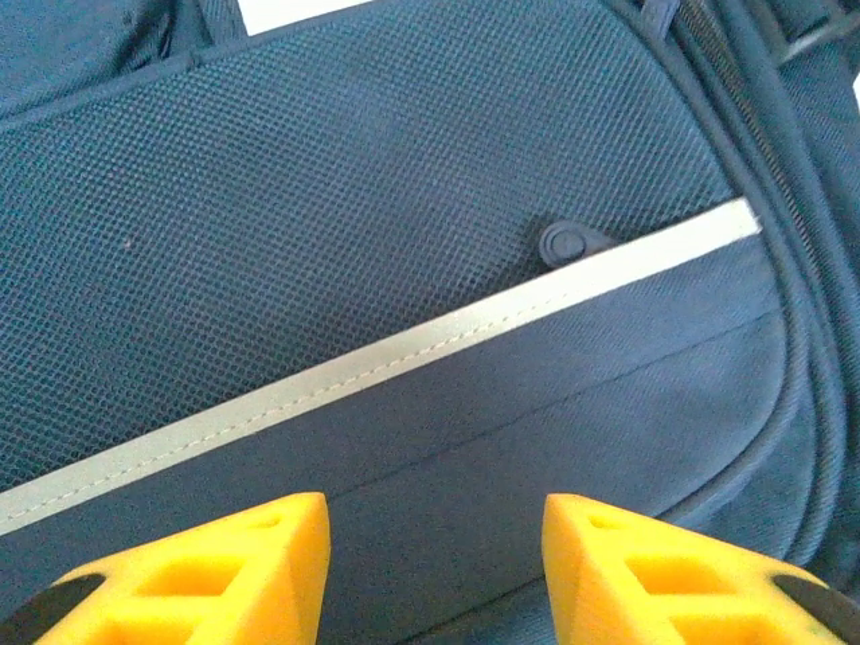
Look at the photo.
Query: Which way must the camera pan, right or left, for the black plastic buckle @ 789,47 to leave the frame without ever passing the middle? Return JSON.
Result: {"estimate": "left"}
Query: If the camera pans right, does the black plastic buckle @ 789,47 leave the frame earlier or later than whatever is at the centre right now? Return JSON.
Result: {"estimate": "later"}
